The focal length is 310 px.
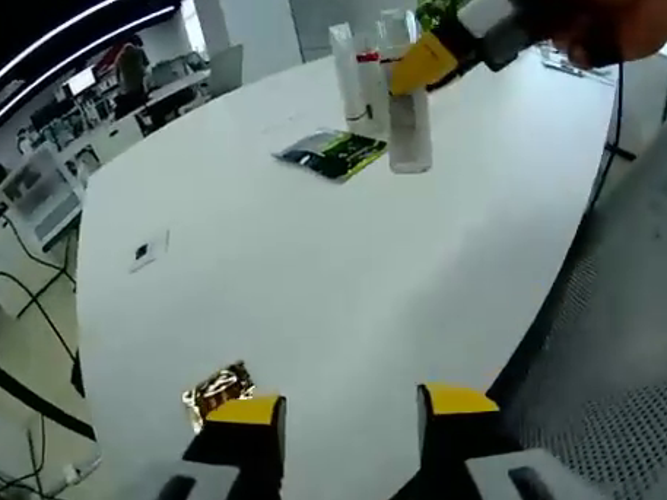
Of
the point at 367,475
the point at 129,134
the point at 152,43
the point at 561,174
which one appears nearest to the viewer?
the point at 367,475

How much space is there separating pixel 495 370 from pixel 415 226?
16.5 cm

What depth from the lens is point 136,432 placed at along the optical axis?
0.638 ft

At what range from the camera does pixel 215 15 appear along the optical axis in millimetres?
2129

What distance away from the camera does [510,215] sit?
287 mm

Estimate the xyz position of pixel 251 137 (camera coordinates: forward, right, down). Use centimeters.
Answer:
(57.8, -16.7, -22.5)

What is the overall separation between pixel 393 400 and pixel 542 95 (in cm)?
73.4

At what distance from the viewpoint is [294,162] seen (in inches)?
17.63

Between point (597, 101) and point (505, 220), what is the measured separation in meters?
0.655

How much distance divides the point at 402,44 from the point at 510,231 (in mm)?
204

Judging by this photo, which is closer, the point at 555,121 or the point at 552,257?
the point at 552,257

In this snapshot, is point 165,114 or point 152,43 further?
point 152,43

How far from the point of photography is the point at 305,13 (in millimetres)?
2941

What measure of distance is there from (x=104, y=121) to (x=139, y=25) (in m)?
3.055

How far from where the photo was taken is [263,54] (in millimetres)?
2536

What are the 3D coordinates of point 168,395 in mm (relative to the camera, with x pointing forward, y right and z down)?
(218, -145, 126)

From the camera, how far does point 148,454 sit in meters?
0.179

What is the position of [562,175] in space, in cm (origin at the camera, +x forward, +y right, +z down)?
(31.6, 30.1, -9.9)

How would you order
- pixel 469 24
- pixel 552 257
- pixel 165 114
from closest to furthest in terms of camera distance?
pixel 469 24
pixel 552 257
pixel 165 114

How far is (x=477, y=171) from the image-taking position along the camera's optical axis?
1.151 ft

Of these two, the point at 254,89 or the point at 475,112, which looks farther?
the point at 254,89

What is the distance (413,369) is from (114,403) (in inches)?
11.08

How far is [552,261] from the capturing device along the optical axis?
0.233 meters
